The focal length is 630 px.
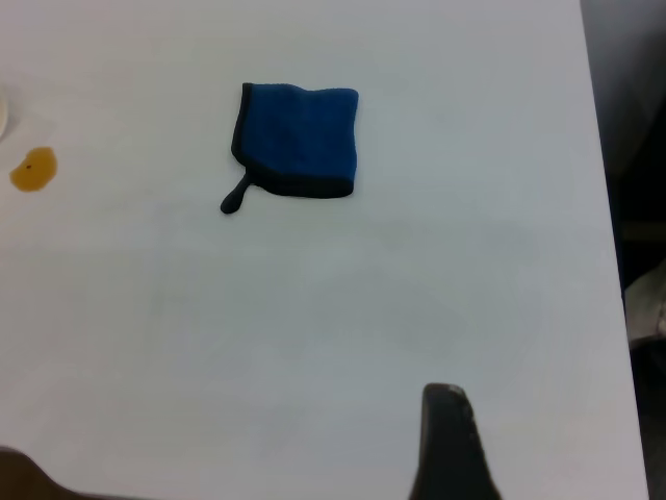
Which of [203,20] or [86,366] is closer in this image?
[86,366]

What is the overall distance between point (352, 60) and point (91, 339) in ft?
1.204

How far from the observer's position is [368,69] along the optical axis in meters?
0.639

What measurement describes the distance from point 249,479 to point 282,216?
22.0 centimetres

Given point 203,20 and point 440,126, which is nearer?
point 440,126

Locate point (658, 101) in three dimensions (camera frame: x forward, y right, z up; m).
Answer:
(0.839, 0.434, 0.202)

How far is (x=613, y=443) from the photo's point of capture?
18.01 inches

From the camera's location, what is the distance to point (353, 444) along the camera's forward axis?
456 mm

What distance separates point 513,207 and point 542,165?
0.188 ft

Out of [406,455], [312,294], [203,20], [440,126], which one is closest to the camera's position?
[406,455]

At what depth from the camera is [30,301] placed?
51.1cm

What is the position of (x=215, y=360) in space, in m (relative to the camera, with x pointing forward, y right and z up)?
(0.487, -0.085, -0.081)

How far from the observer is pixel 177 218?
55.1 centimetres

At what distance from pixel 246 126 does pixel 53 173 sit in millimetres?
177

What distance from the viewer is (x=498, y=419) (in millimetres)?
465

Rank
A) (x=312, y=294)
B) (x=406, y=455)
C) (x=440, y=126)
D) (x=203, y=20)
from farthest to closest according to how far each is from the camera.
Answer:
1. (x=203, y=20)
2. (x=440, y=126)
3. (x=312, y=294)
4. (x=406, y=455)

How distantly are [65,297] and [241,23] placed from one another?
0.341 m

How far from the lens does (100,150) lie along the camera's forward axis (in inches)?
23.09

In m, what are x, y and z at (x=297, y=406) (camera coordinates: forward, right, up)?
(0.469, -0.022, -0.112)

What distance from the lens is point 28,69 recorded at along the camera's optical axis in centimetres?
63.6

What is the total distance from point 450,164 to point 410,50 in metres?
0.147

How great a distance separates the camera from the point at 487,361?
487 mm

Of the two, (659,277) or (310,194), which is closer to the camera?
(310,194)
